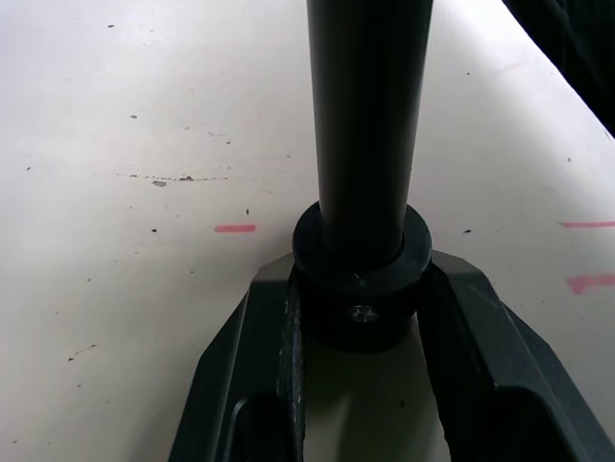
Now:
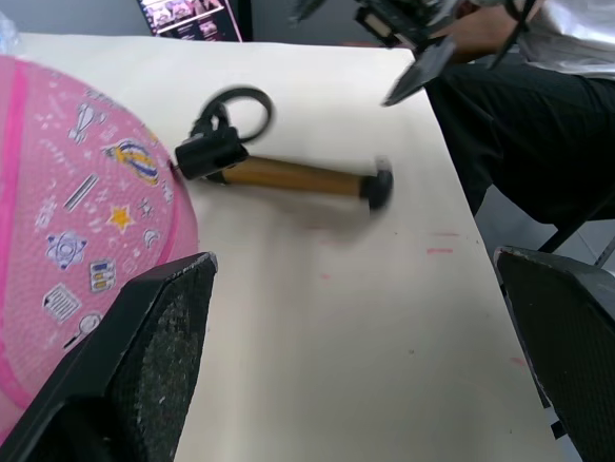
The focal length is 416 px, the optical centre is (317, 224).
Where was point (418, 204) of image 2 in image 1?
[498, 124]
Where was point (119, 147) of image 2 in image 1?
out of view
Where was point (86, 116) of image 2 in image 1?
out of view
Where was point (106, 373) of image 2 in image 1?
on the gripper
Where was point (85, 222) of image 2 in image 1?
out of view
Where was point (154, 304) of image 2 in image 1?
on the gripper
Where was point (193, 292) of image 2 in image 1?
on the gripper
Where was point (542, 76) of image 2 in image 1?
out of view
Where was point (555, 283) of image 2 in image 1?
on the gripper
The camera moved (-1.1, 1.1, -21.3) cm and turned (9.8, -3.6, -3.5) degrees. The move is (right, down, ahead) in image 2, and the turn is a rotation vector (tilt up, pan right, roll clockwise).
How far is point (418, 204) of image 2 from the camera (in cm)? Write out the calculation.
Same point in image 1: (498, 124)
Lens distortion: small
With the camera's turn undone = (498, 124) rotated by (-9.8, 3.6, 3.5) degrees = (529, 207)
Parallax in x = 529 − 418 = 111 px
Pixels from centre = 529 − 317 = 212 px
Depth = (focal length × move right − pixels from centre × move ahead) / parallax = (416 × (-1.1) − 212 × (-21.3)) / 111 = (-457.6 − (-4515.6)) / 111 = 4058 / 111 = 36.6 cm
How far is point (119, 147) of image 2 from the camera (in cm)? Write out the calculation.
Same point in image 1: out of view, so can't triangulate
Estimated depth ≈ 16.1 cm
